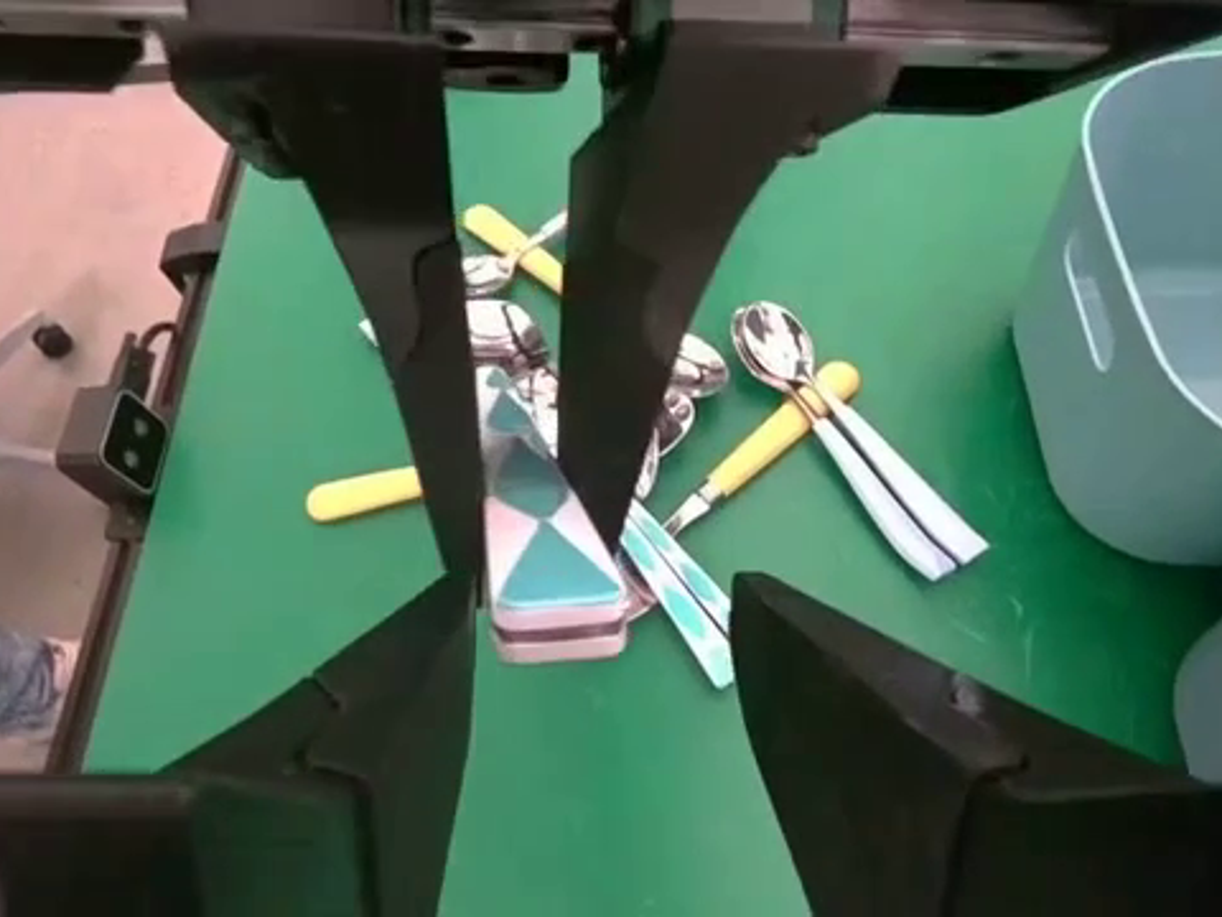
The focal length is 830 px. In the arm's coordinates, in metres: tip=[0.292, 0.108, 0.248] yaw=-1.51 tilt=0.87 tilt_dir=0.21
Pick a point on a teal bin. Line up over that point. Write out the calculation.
Teal bin: at (1174, 306)
Going straight down, the gripper lands at: (604, 607)
Offset right in the picture: about 0.263 m
Offset up in the picture: about 0.222 m
Picture right, in the arm's axes = (cos(yaw), sin(yaw)) = (cos(-1.51), sin(-1.51)) = (0.061, -0.998)
Picture up, in the arm's axes = (-sin(yaw), cos(yaw)) = (0.998, 0.061)
Move = offset right * picture right + offset up * picture up = 0.263 * (0.061, -0.998) + 0.222 * (0.998, 0.061) = (0.238, -0.249) m
Target = tip + move = (0.292, 0.108) + (0.238, -0.249) = (0.530, -0.141) m
Length of the move = sqrt(0.238^2 + (-0.249)^2) = 0.344 m
Lined up before the move (within 0.02 m)? 0.344 >= 0.02, so no
